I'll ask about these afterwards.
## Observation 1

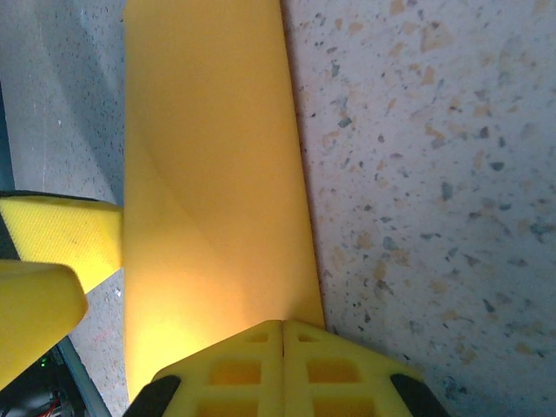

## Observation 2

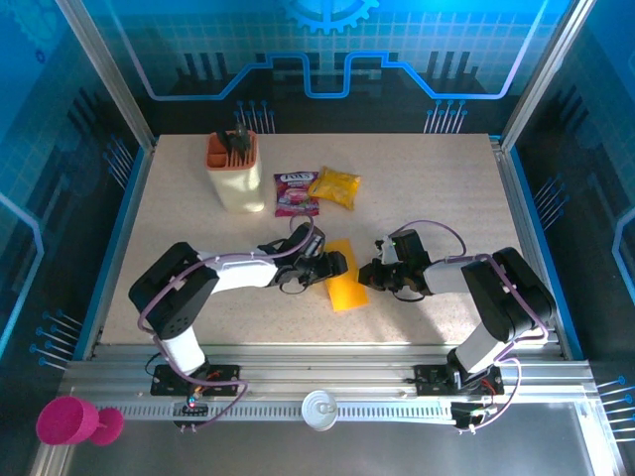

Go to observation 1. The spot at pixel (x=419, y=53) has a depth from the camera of 2.4 inches.
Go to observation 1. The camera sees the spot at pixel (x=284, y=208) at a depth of 3.5 inches.
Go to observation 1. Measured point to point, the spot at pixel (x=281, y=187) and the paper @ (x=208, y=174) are 1.4 inches apart.
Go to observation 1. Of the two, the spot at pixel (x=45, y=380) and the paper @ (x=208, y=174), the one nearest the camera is the paper @ (x=208, y=174).
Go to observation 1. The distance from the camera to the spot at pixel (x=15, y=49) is 15.1 inches.
